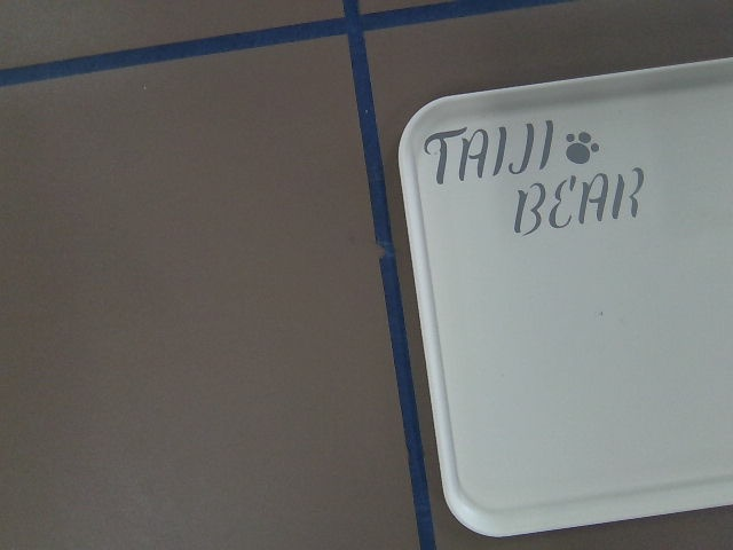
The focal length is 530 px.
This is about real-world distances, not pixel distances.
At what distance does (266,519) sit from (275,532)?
1.0 cm

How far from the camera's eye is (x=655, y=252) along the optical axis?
0.327 metres

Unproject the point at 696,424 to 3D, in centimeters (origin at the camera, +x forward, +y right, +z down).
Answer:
(33.3, 20.7, 9.2)

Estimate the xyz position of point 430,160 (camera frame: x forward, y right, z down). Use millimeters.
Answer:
(323, 38, -71)

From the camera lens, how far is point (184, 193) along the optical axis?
32.8cm

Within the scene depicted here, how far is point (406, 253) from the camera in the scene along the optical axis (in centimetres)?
32.9

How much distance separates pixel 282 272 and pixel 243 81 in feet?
0.386

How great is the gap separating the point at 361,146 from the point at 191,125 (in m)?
0.104

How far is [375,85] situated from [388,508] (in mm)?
263

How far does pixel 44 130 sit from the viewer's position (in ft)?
1.068

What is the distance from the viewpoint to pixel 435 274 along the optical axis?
0.328m

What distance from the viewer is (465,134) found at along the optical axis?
0.322m

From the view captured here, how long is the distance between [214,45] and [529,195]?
0.212 meters

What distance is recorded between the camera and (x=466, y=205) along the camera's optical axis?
12.80 inches

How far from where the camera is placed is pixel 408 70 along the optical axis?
323 millimetres

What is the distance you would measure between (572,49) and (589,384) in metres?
0.205

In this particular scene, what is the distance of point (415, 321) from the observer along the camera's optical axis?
33.2 cm

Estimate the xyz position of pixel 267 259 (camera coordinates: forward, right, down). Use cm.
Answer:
(33.0, -6.2, -1.1)
